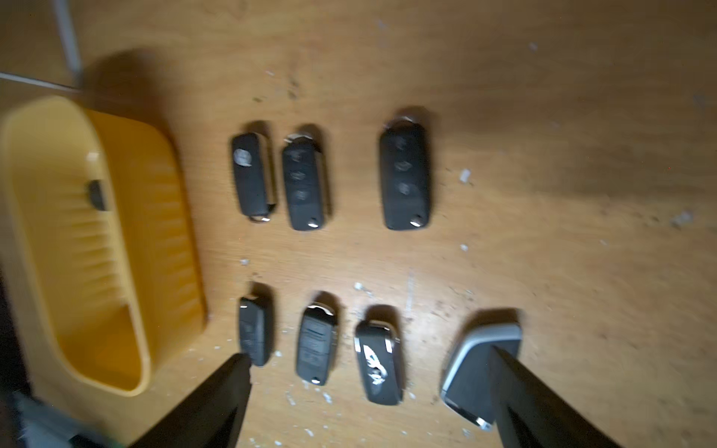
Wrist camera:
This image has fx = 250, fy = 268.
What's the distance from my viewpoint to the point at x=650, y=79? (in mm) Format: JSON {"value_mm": 126}
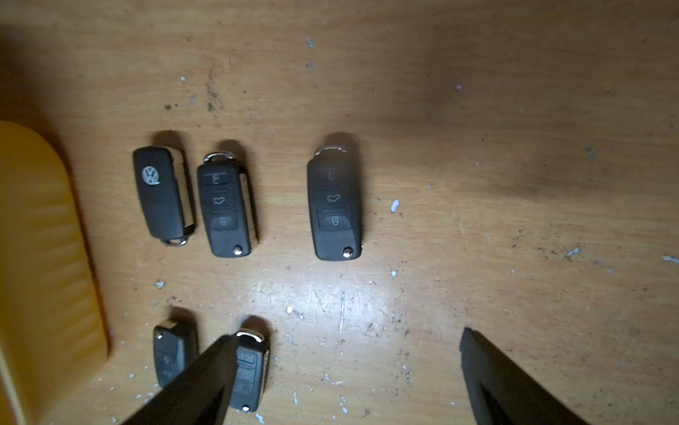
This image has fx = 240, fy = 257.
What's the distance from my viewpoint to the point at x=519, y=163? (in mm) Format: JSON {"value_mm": 139}
